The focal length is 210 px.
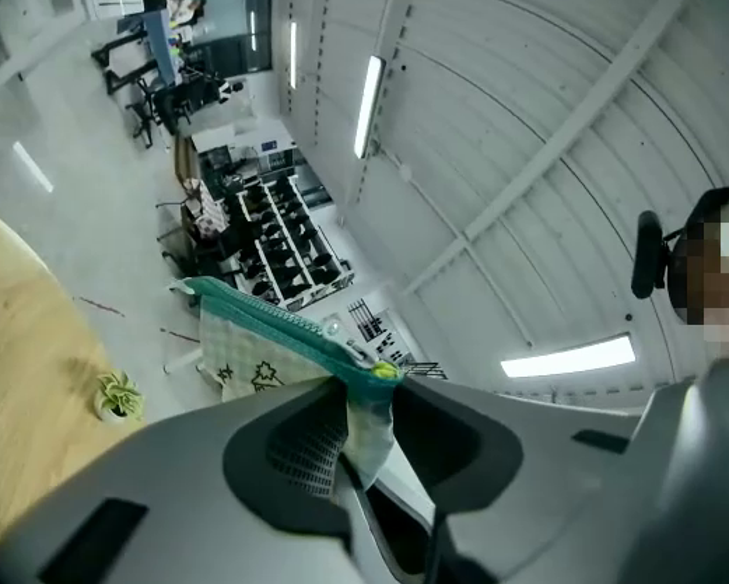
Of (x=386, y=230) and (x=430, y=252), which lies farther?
(x=386, y=230)

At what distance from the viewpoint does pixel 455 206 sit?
6.582 ft

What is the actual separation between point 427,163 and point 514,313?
6.079 feet

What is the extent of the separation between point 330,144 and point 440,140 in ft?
8.69

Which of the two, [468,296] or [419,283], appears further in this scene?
[419,283]

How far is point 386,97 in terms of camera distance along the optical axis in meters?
1.90

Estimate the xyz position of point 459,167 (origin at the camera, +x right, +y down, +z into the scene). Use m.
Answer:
(0.912, -1.180, 1.711)

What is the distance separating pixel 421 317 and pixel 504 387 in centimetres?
162.7

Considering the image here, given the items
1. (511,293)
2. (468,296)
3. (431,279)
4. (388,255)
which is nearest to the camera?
(511,293)

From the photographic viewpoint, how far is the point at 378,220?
3.50 meters

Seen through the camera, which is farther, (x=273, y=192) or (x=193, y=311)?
(x=273, y=192)

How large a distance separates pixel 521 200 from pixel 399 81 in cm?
180.6

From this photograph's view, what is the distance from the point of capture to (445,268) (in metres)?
2.59

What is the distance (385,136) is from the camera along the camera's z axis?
2.31 metres

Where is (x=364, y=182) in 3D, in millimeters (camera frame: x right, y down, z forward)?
(-5, -1837, 3280)

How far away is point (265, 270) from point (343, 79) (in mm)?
3042

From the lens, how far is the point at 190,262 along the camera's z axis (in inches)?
91.33

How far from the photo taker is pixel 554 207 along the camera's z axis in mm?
1174

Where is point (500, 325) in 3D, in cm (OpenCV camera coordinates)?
(156.6, 41.3, 220.1)

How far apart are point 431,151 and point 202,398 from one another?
324.3cm

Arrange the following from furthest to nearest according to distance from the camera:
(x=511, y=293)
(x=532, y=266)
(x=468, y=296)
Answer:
(x=468, y=296) → (x=511, y=293) → (x=532, y=266)

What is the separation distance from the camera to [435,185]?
208.2 cm

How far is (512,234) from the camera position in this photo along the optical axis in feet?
5.23
